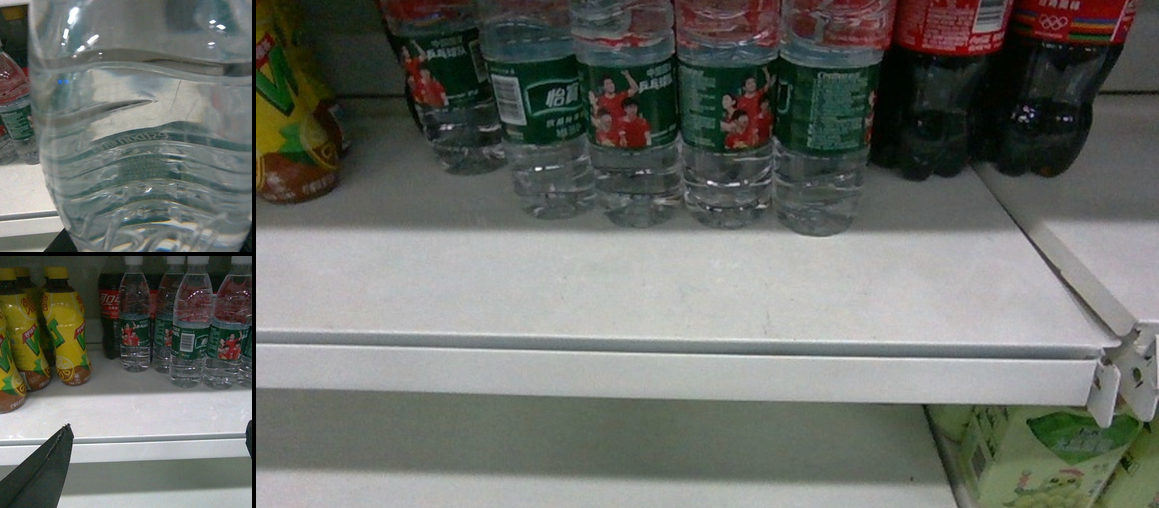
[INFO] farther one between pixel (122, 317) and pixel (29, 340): Pixel (122, 317).
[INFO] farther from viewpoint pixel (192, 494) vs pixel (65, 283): Pixel (192, 494).
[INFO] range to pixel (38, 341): 0.382 meters.
